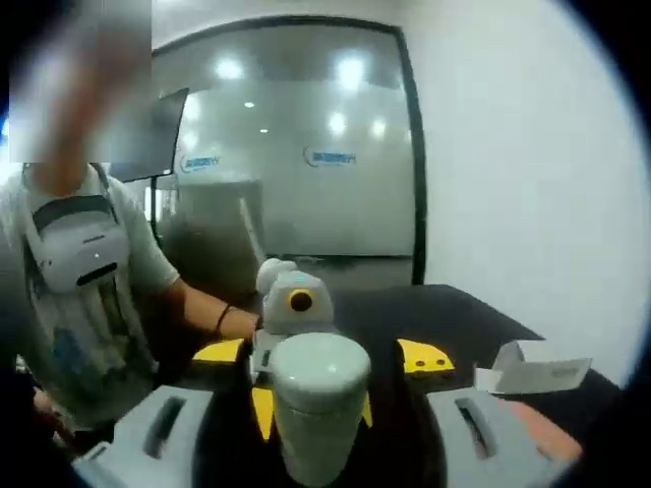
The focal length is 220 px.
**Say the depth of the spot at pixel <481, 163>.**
Approximately 52.4 centimeters.

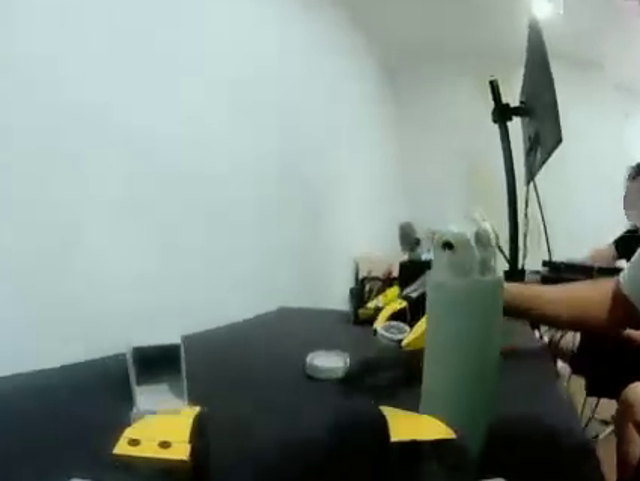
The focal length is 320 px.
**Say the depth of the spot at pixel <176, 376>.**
Approximately 31.6 centimeters.

